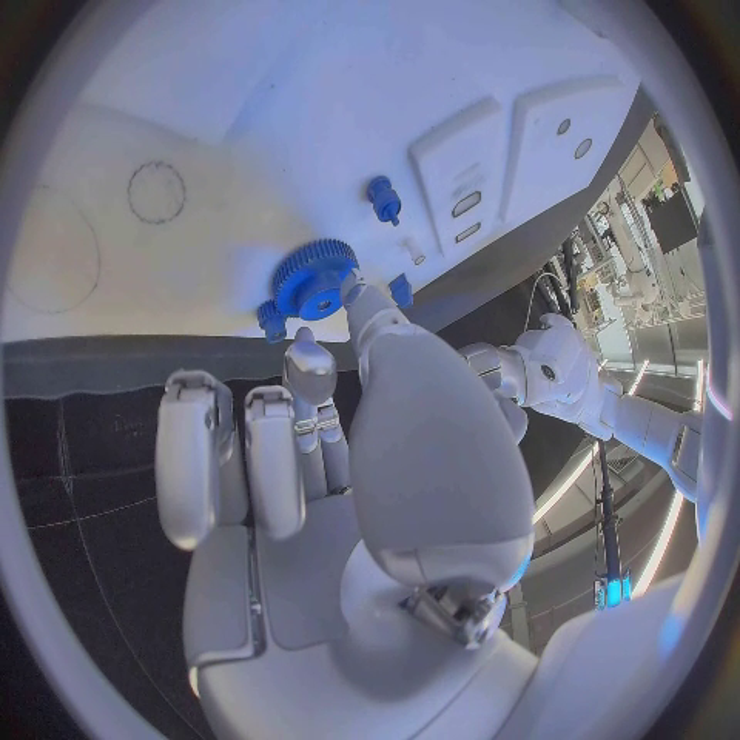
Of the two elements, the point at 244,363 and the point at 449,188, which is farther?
the point at 244,363

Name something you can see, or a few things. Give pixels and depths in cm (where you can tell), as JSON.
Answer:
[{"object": "board", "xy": [185, 108]}, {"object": "small blue peg", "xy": [381, 195], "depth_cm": 9.0}, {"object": "gear", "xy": [315, 281], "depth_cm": 12.1}]

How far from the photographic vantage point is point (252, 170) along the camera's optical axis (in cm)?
6.0

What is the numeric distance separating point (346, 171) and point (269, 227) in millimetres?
43

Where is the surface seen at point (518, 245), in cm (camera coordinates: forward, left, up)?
(23.3, -22.8, 14.5)

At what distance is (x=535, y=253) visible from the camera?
293mm

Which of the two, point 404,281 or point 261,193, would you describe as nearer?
point 261,193

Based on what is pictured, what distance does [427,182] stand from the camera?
93 millimetres

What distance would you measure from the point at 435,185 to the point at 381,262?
72 mm

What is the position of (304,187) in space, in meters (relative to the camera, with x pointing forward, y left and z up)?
(0.078, 0.026, 0.066)

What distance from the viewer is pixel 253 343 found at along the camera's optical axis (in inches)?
7.89

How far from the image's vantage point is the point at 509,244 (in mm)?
217

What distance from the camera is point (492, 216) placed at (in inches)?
5.51

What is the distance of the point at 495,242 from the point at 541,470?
4.427 feet

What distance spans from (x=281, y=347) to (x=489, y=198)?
0.24m

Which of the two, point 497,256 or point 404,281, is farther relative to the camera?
point 497,256

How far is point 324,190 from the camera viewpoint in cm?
8.4

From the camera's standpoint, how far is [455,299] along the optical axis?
0.36 meters
